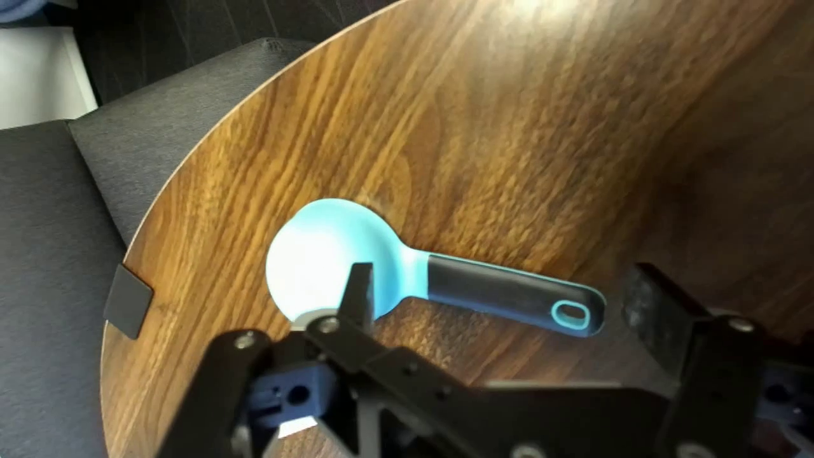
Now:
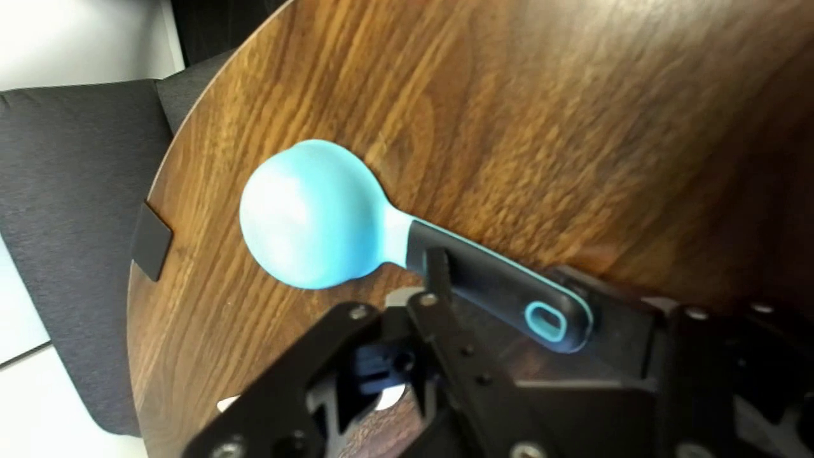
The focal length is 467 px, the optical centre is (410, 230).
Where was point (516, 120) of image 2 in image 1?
[480, 172]
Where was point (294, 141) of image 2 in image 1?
[281, 198]
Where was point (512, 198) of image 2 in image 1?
[483, 235]
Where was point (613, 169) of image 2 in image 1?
[562, 207]
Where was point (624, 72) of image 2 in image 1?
[563, 133]
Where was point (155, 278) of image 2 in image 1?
[134, 336]
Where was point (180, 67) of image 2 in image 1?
[93, 105]
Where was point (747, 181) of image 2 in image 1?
[661, 210]
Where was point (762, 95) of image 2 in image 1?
[664, 147]
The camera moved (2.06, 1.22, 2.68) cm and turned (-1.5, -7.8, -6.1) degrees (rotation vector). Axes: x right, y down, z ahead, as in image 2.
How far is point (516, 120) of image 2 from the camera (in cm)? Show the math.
Match in image 1: (480, 172)
Lens distortion: small
With the camera's turn undone = (480, 172) rotated by (1.5, 7.8, 6.1) degrees = (554, 169)
Shift in y = 169 - 120 = 49 px
Pixels from centre = 169 - 230 = -61 px
Depth = (focal length * move down - pixels from centre * move ahead) / shift = (467 * 1.22 - (-61) * 2.68) / 49 = (569.74 - (-163.48)) / 49 = 733.22 / 49 = 15.0 cm
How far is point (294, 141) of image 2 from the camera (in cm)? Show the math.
Match in image 1: (281, 198)
Lens distortion: small
With the camera's turn undone = (281, 198) rotated by (1.5, 7.8, 6.1) degrees = (352, 177)
Shift in x = 352 - 294 = 58 px
Pixels from centre = 352 - 410 = -58 px
Depth = (focal length * move right - pixels from centre * move ahead) / shift = (467 * 2.06 - (-58) * 2.68) / 58 = (962.02 - (-155.44)) / 58 = 1117.46 / 58 = 19.3 cm
